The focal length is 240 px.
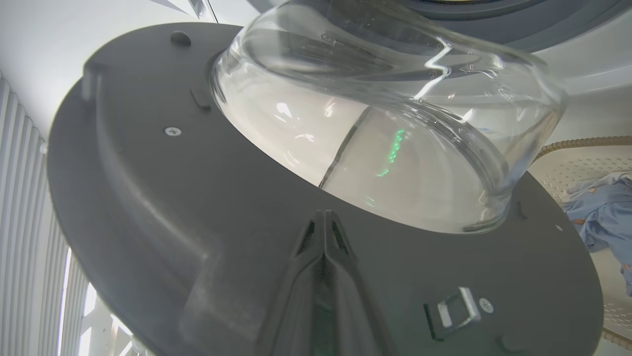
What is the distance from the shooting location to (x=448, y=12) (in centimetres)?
30.3

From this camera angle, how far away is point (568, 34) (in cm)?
20.4

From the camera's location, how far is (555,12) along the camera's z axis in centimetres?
20.5

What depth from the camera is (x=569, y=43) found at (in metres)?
0.221

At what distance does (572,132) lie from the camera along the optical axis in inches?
13.21

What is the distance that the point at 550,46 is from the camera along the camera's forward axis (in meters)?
0.222

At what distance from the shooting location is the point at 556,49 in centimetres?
23.5

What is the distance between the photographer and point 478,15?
278mm

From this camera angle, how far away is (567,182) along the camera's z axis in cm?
38.7
